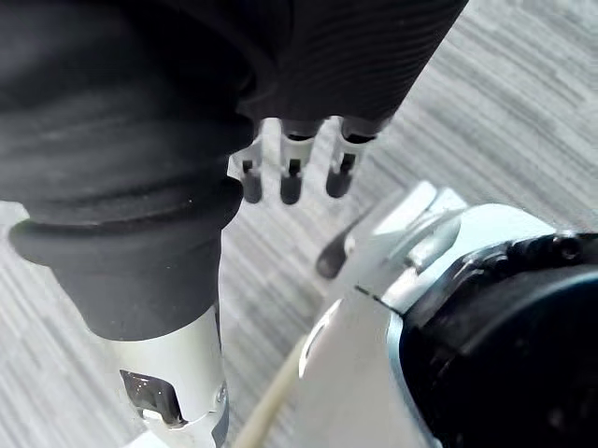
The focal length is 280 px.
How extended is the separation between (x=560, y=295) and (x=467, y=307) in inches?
1.16

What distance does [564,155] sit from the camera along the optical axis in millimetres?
489

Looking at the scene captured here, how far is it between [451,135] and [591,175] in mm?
238

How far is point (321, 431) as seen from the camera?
0.125 metres

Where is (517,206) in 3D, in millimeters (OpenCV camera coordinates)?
(409, -52, 508)

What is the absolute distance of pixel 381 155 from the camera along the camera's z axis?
57.0 cm

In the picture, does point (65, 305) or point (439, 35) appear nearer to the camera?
point (439, 35)

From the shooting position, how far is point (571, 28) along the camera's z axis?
0.490m

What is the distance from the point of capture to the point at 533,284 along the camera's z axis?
4.10 inches

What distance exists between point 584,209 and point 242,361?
0.719 meters

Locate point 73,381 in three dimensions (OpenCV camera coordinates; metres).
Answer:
(-0.619, 0.416, 0.800)

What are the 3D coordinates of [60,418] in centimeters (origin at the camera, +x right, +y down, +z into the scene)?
(-67.7, 54.0, 81.8)

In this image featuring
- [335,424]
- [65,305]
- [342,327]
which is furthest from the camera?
[65,305]

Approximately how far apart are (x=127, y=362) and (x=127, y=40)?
61mm

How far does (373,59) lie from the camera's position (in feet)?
0.197

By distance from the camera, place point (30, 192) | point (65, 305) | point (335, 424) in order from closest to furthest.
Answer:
point (30, 192) → point (335, 424) → point (65, 305)

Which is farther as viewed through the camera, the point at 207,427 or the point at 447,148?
the point at 447,148

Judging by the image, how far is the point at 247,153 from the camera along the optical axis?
0.142 metres

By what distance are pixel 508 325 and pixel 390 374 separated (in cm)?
4.7

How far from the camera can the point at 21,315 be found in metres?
0.874

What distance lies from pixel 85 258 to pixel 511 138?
0.664m

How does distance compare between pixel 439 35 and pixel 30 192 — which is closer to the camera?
pixel 30 192

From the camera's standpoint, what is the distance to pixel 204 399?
0.071 metres
